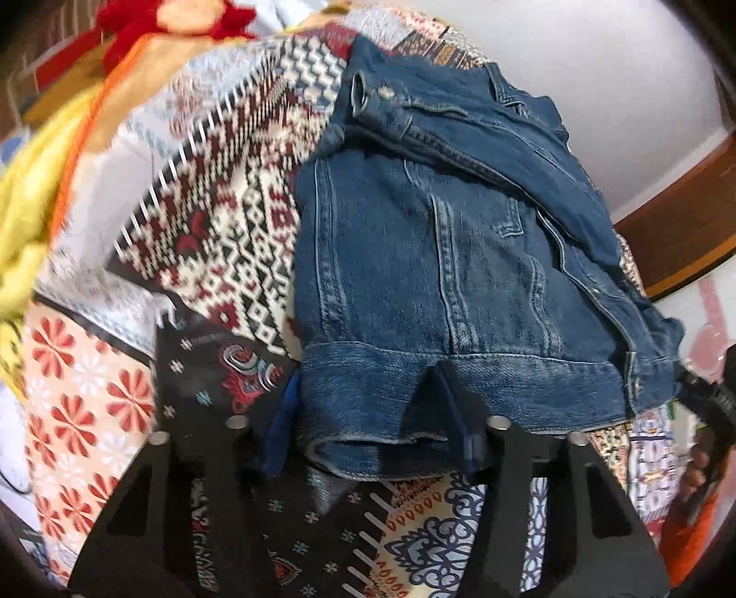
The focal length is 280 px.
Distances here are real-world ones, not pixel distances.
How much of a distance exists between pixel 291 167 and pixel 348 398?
0.169 m

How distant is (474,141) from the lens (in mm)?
228

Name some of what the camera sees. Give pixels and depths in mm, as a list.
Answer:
- denim jacket (428,258): 161 mm
- patchwork bedspread (221,221): 158 mm

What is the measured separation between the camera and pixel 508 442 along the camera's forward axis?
0.063 metres

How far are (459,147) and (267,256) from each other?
0.185 metres

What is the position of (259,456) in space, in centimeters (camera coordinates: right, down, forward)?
(-3.0, 4.4, 6.4)

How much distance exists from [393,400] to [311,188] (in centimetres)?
14.8

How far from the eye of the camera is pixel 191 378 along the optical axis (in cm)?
11.5

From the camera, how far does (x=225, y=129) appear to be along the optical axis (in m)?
0.148

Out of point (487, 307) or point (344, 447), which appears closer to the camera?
point (344, 447)

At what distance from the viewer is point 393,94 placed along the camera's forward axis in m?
0.215

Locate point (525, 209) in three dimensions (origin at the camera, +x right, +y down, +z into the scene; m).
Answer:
(0.148, -0.082, 0.230)

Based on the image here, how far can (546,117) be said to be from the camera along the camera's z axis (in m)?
0.338

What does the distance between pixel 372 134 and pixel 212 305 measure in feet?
0.579

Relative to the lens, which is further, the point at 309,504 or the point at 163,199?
the point at 163,199

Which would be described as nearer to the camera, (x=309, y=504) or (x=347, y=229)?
(x=309, y=504)

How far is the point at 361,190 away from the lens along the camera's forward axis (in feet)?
0.597

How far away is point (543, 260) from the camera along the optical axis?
202 millimetres
